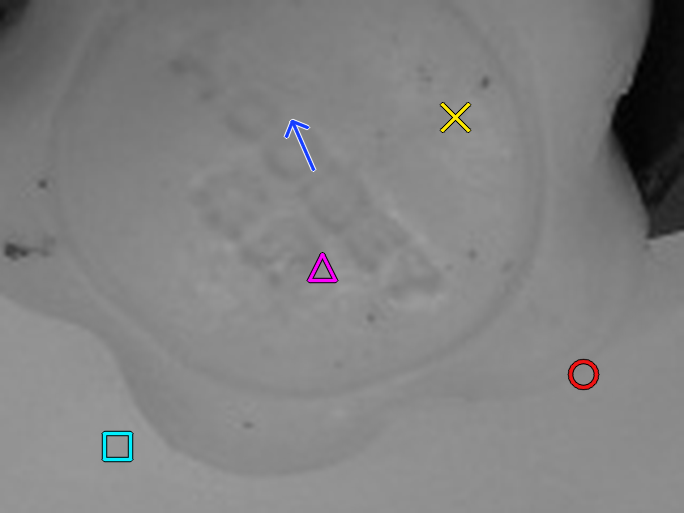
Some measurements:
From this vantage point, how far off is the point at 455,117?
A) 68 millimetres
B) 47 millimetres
A)

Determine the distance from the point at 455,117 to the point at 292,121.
12 millimetres.

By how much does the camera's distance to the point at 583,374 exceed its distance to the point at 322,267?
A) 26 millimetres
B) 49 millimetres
B)

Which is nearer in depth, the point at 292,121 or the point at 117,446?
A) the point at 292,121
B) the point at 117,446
A)

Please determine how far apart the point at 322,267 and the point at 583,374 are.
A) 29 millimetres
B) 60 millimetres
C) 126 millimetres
B)

